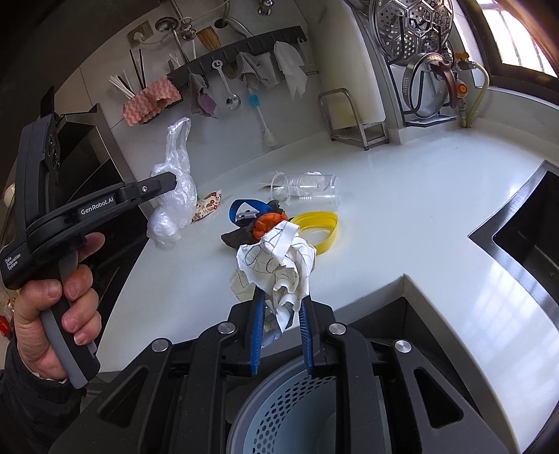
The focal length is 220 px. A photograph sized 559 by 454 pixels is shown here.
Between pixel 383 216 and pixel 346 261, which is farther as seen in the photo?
pixel 383 216

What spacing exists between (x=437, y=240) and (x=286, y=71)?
0.566 m

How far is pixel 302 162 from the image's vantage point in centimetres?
57.3

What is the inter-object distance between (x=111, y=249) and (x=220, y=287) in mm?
671

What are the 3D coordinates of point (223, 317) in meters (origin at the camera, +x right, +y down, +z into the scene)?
(-0.065, 0.089, 0.226)

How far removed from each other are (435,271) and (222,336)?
0.194 metres

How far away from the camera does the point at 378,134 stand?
1.539ft

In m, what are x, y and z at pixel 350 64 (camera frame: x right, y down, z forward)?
(0.161, -0.399, 0.352)

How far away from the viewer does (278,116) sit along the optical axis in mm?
603

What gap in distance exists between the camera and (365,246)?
232 mm

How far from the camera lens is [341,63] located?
0.382 m

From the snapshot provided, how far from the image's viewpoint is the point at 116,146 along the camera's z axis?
0.519 m

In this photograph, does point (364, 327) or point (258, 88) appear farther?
point (258, 88)

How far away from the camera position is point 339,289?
20.0cm

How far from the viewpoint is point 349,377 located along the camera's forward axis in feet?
0.173

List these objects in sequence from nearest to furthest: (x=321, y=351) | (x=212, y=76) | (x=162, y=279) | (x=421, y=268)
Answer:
(x=321, y=351)
(x=421, y=268)
(x=162, y=279)
(x=212, y=76)

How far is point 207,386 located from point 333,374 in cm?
4.4

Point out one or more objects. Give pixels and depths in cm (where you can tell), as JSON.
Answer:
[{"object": "yellow lid ring", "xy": [320, 230]}, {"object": "grey perforated bin", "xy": [293, 412], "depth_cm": 24.3}, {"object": "blue strap", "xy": [244, 207]}]
